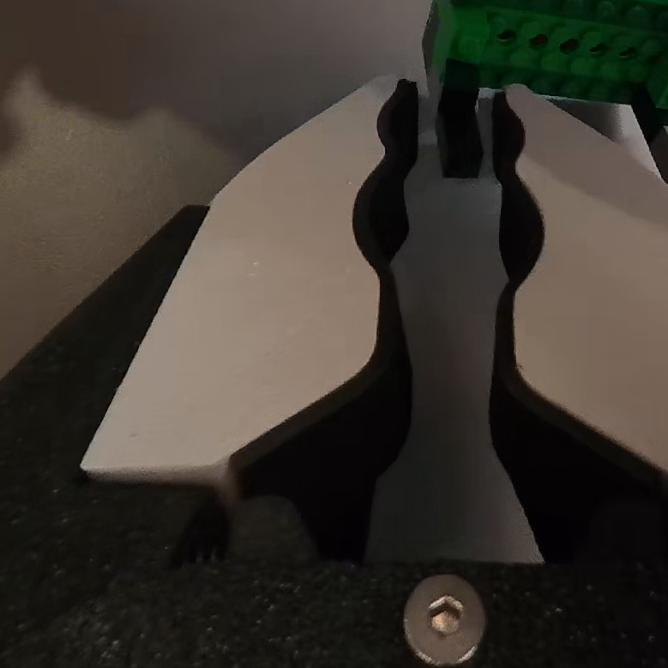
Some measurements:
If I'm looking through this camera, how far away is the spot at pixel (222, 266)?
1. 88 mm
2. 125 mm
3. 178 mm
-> 1
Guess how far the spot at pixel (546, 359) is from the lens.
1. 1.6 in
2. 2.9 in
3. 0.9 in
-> 2
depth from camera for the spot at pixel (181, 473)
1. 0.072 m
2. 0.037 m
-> 1
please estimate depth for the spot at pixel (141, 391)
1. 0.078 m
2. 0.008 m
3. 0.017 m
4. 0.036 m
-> 1
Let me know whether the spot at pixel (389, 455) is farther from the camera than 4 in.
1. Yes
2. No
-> 2
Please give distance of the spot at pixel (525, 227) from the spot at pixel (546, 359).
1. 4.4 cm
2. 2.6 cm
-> 2
